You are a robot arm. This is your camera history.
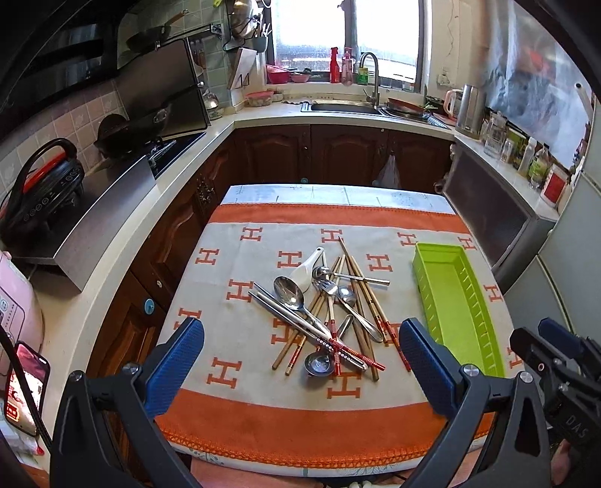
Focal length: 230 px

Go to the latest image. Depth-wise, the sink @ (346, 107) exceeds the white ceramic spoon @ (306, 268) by 67.0 cm.
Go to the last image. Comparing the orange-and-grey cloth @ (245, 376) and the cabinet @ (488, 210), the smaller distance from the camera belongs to the orange-and-grey cloth.
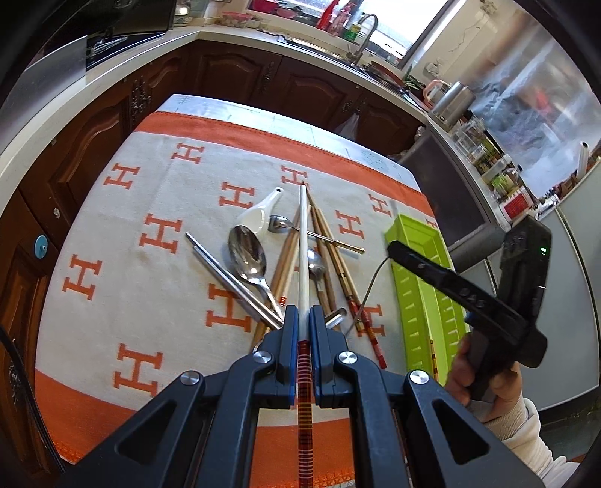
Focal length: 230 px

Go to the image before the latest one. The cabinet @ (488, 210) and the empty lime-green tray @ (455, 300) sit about 63.0 cm from each other.
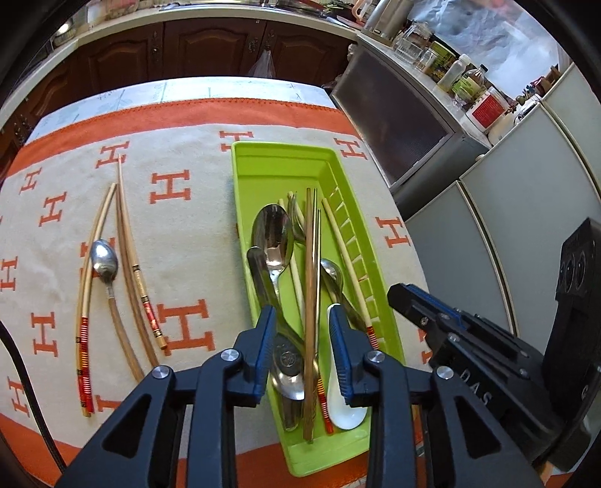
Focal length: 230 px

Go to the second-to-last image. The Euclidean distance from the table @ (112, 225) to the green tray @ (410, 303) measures 39.7 cm.
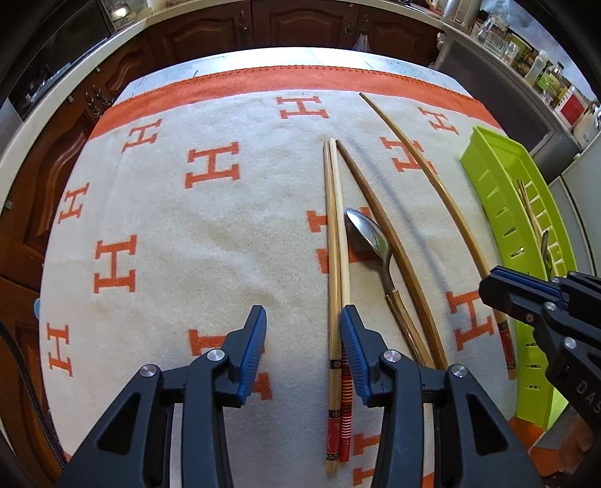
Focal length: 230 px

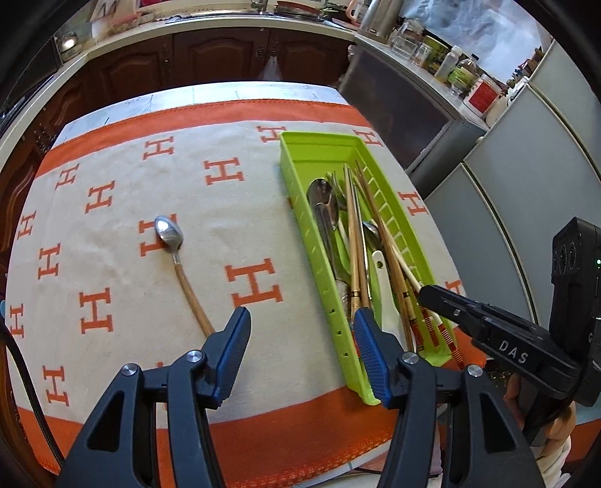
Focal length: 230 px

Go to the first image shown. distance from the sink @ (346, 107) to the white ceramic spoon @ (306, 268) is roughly 110.4 cm
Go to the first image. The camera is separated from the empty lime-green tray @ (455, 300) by 36.0 cm.
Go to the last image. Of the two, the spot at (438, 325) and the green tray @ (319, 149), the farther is the green tray @ (319, 149).
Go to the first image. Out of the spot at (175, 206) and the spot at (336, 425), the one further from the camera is the spot at (175, 206).
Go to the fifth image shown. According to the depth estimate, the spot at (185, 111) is 30.4 cm from the camera.
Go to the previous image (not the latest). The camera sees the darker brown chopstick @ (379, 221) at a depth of 15.5 cm.
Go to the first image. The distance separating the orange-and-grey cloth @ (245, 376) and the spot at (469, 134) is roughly 138.6 cm.
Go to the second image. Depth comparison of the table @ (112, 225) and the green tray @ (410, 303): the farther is the green tray.
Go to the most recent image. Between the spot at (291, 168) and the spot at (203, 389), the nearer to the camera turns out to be the spot at (203, 389).
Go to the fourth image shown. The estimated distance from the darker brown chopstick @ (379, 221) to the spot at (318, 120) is 11.7 cm.
